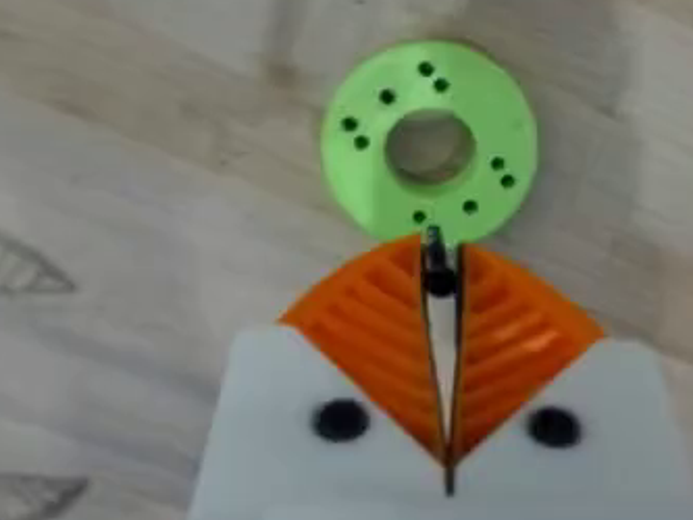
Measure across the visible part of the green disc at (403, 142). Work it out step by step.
Actual size ≈ 8.7 cm
Edge pixels: (321, 142), (535, 142)
Size in pixels = 535 − 321 = 214 px
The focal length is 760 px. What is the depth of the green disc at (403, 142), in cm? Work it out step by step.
Depth = focal length × actual size ÷ size in pixels = 760 × 8.7 ÷ 214 = 30.9 cm
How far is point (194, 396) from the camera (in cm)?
37.0
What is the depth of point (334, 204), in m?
0.337
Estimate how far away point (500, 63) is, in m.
0.317
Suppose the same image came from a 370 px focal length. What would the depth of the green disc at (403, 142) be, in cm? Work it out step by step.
Depth = focal length × actual size ÷ size in pixels = 370 × 8.7 ÷ 214 = 15.0 cm
